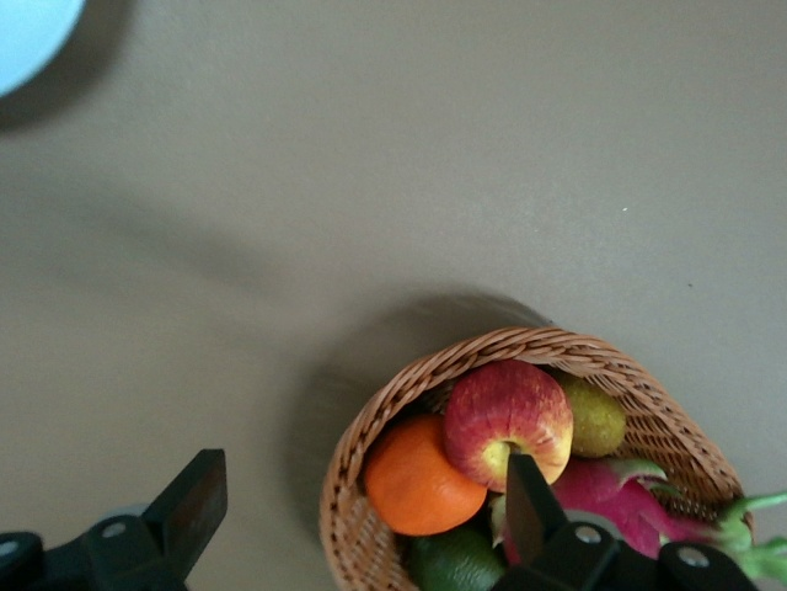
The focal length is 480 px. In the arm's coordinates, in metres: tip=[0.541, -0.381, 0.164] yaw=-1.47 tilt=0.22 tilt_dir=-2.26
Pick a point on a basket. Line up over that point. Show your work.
Basket: at (362, 548)
Spot straight below the gripper: (344, 334)
Gap right in the image ≈ 0.002 m
Gap up in the image ≈ -0.136 m
Image right, in the arm's axes = (cos(yaw), sin(yaw)) = (cos(-1.47), sin(-1.47)) = (0.101, -0.995)
Image up, in the arm's axes = (-sin(yaw), cos(yaw)) = (0.995, 0.101)
Move = gap right * image right + gap up * image up = 0.002 * (0.101, -0.995) + (-0.136) * (0.995, 0.101) = (-0.135, -0.016) m
Goal = tip + move = (0.541, -0.381) + (-0.135, -0.016) = (0.406, -0.397) m
Distance to move = sqrt((-0.135)^2 + (-0.016)^2) = 0.136 m
Lined up before the move (within 0.02 m)? 0.136 >= 0.02, so no
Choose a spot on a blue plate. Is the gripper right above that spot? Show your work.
Blue plate: at (37, 27)
Spot straight below the gripper: (344, 334)
Gap right in the image ≈ -0.148 m
Gap up in the image ≈ 0.181 m
Image right, in the arm's axes = (cos(yaw), sin(yaw)) = (cos(-1.47), sin(-1.47)) = (0.101, -0.995)
Image up, in the arm's axes = (-sin(yaw), cos(yaw)) = (0.995, 0.101)
Move = gap right * image right + gap up * image up = -0.148 * (0.101, -0.995) + 0.181 * (0.995, 0.101) = (0.165, 0.166) m
Goal = tip + move = (0.541, -0.381) + (0.165, 0.166) = (0.706, -0.215) m
Distance to move = sqrt(0.165^2 + 0.166^2) = 0.234 m
Lined up (within 0.02 m)? 0.234 >= 0.02, so no
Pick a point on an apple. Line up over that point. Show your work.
Apple: at (507, 406)
Spot straight below the gripper: (344, 334)
Gap right in the image ≈ 0.077 m
Gap up in the image ≈ -0.013 m
Image right, in the arm's axes = (cos(yaw), sin(yaw)) = (cos(-1.47), sin(-1.47)) = (0.101, -0.995)
Image up, in the arm's axes = (-sin(yaw), cos(yaw)) = (0.995, 0.101)
Move = gap right * image right + gap up * image up = 0.077 * (0.101, -0.995) + (-0.013) * (0.995, 0.101) = (-0.005, -0.078) m
Goal = tip + move = (0.541, -0.381) + (-0.005, -0.078) = (0.536, -0.459) m
Distance to move = sqrt((-0.005)^2 + (-0.078)^2) = 0.078 m
Lined up before the move (within 0.02 m)? 0.078 >= 0.02, so no
